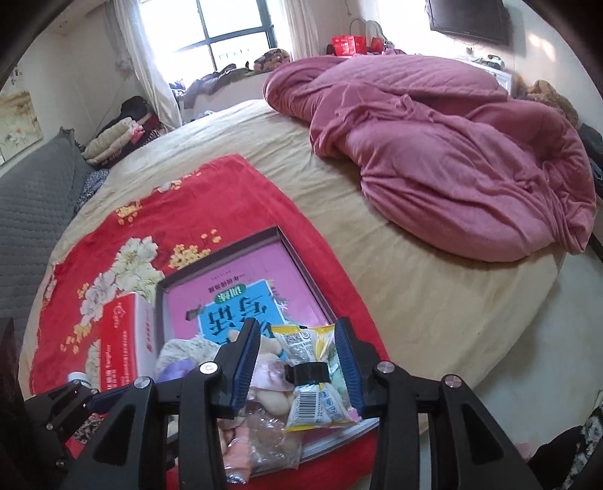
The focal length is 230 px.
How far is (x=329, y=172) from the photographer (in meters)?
0.51

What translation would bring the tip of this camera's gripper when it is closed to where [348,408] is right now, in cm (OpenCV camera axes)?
(4.3, 9.3, 4.5)

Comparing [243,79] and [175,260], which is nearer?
[175,260]

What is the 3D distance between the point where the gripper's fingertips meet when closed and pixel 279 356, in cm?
9.5

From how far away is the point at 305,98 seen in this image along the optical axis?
666mm

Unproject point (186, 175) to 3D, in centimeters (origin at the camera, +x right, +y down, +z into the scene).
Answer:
(-35.0, -27.5, 62.6)

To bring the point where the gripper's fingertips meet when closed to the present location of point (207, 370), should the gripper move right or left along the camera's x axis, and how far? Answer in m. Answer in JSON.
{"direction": "left", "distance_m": 0.035}

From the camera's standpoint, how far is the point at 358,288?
29.9 centimetres

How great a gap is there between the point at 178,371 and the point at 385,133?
432 millimetres

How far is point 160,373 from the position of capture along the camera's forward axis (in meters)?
0.18

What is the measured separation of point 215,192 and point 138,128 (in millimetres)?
1655

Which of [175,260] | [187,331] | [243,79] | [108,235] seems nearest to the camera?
[187,331]

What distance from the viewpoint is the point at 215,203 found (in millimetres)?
495

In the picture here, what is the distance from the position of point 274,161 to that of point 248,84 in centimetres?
247.5

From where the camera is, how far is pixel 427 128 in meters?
0.30

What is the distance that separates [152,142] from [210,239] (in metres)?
1.50

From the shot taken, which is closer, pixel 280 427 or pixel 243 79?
pixel 280 427

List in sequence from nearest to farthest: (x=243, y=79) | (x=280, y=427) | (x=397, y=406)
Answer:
(x=397, y=406) < (x=280, y=427) < (x=243, y=79)

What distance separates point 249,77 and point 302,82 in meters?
2.13

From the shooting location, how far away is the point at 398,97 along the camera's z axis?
1.467 feet

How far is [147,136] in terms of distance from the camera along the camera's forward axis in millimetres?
1399

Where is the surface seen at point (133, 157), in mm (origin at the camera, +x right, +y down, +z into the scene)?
(-1144, -735, 1169)

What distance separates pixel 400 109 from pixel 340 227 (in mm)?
269

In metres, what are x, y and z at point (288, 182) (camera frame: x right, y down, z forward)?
(-0.025, -0.189, 0.514)

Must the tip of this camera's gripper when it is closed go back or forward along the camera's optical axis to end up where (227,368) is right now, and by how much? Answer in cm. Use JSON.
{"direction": "back", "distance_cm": 5.0}

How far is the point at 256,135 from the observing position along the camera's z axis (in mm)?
783

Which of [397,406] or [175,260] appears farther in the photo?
[175,260]
